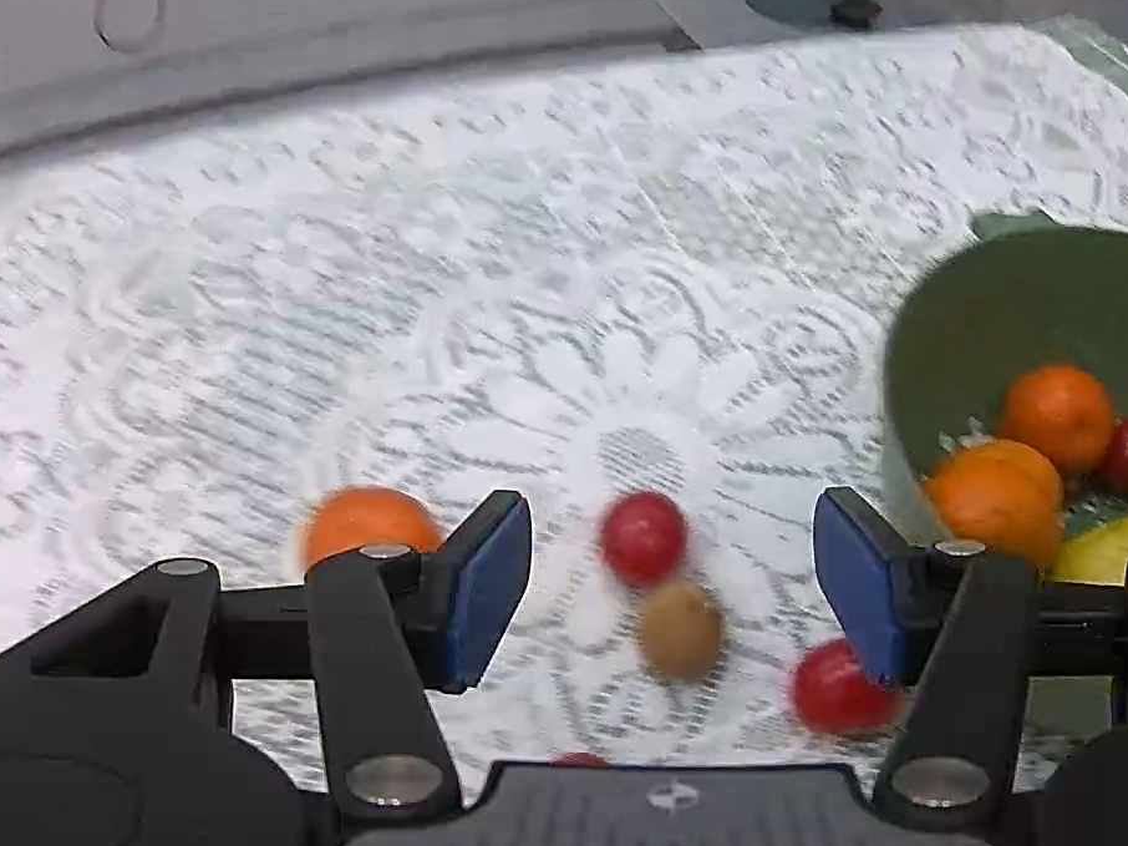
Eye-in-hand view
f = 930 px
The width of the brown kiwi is three centimetres.
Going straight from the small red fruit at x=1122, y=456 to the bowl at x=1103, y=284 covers seven centimetres.
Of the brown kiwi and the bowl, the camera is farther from the bowl.
